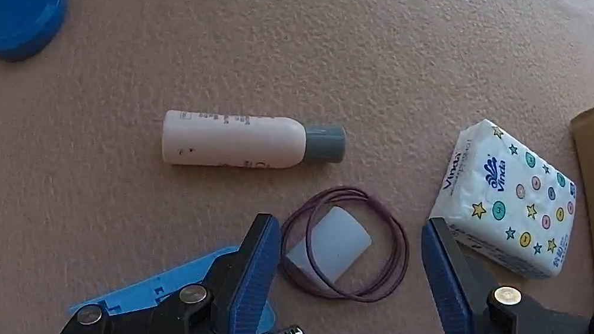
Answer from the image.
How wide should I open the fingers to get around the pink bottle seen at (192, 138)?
19 millimetres
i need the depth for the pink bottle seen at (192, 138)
124 millimetres
